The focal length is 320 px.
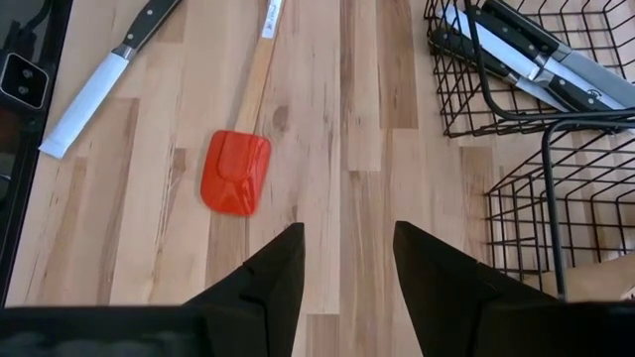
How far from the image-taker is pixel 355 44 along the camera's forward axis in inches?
14.94

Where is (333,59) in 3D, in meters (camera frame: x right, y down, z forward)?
(0.012, -0.138, 0.373)

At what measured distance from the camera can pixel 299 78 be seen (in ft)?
1.199

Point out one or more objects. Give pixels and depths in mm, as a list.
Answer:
- black-handled knife (104, 80): 340 mm
- red-headed spatula (236, 171): 325 mm

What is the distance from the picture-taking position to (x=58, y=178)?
327 mm

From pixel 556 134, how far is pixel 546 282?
0.170m

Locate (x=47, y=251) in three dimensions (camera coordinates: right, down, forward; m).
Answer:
(-0.271, 0.071, 0.311)

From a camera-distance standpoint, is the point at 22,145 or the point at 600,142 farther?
the point at 600,142

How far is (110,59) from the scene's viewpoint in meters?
0.345

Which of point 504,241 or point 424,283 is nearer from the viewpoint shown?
point 424,283

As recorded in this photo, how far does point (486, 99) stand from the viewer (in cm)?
23.4

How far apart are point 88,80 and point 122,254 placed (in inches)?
7.73

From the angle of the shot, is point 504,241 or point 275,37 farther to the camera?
point 275,37

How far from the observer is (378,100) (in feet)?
1.195

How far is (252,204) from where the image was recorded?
1.059ft

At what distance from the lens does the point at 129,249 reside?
1.036 feet

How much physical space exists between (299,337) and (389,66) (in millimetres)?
307

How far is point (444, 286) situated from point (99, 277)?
348 millimetres
